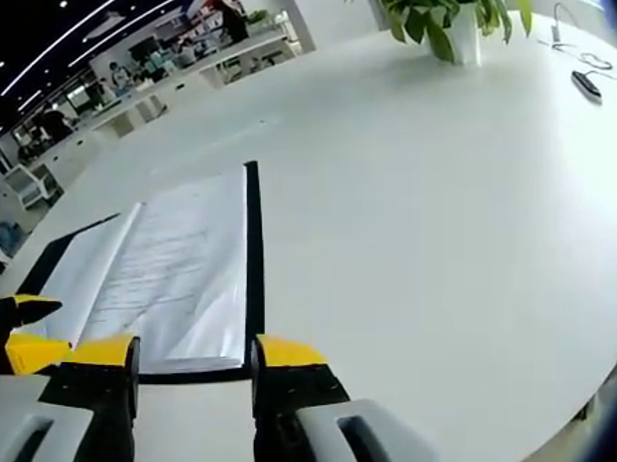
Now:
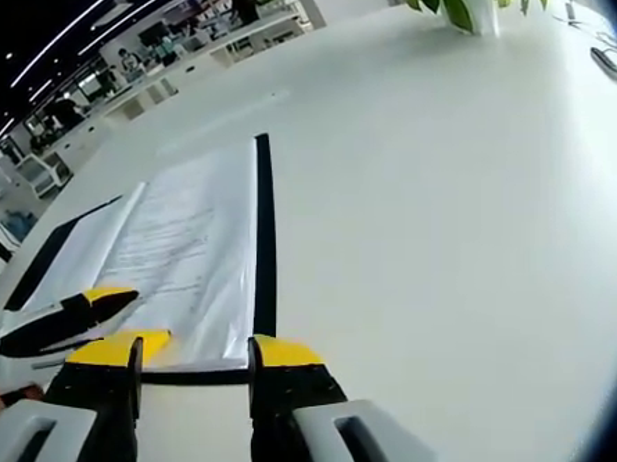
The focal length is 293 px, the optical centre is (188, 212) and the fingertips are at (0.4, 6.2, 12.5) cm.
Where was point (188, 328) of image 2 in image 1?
[184, 333]
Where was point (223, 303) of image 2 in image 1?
[218, 312]
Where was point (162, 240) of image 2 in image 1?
[160, 256]
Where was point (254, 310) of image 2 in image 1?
[245, 319]
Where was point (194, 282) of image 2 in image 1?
[190, 293]
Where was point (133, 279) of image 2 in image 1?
[133, 290]
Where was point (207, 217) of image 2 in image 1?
[201, 237]
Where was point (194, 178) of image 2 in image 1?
[189, 200]
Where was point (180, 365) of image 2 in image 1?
[177, 366]
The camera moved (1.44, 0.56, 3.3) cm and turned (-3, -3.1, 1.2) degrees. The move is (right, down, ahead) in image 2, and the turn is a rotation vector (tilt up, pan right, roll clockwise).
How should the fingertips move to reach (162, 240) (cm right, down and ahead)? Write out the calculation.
Same point in image 1: (160, 256)
Lens distortion: small
Corrected for the turn = (160, 256) rotated by (3, 3.1, -1.2) degrees = (177, 241)
Parallax in x = 177 - 162 = 15 px
Pixels from centre = 177 - 188 = -11 px
Depth = (focal length · move right - pixels from centre · move ahead) / parallax = (293 · 1.44 - (-11) · 3.3) / 15 = (421.92 - (-36.3)) / 15 = 458.22 / 15 = 30.5 cm
Right of the camera = (x - centre x) · depth / focal length = (162 - 188) · 30.5 / 293 = -2.7 cm
Down from the camera = (y - centre y) · depth / focal length = (240 - 212) · 30.5 / 293 = 2.9 cm
Offset = (right, down, depth) - fingertips = (-2.7, 2.9, 30.5) - (0.4, 6.2, 12.5) = (-3.1, -3.3, 18.0) cm
Between the fingers? no
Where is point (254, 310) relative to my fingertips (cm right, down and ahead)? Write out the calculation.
Same point in image 1: (245, 319)
Lens distortion: small
Corrected for the turn = (245, 319) rotated by (3, 3.1, -1.2) degrees = (263, 302)
Parallax in x = 263 - 254 = 9 px, too small to triangulate
Depth by eye ≈ 18.5 cm
Right of the camera ≈ 4.4 cm
Down from the camera ≈ 6.5 cm
Offset = (right, down, depth) - fingertips = (4.4, 6.5, 18.5) - (0.4, 6.2, 12.5) = (4.0, 0.3, 6.0) cm
Between the fingers? no
